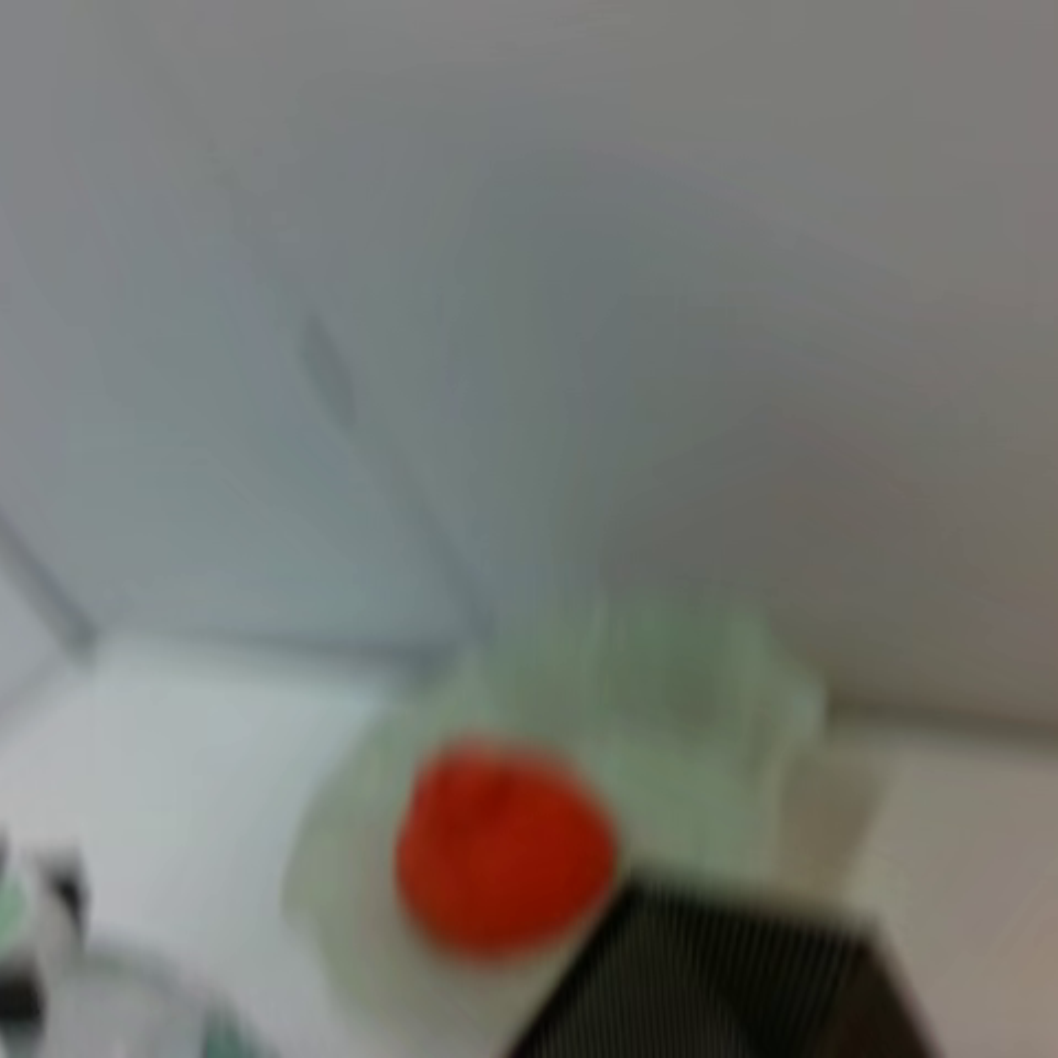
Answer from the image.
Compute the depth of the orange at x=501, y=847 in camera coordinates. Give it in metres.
approx. 0.472 m
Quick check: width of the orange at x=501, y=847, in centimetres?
approx. 8.1 cm
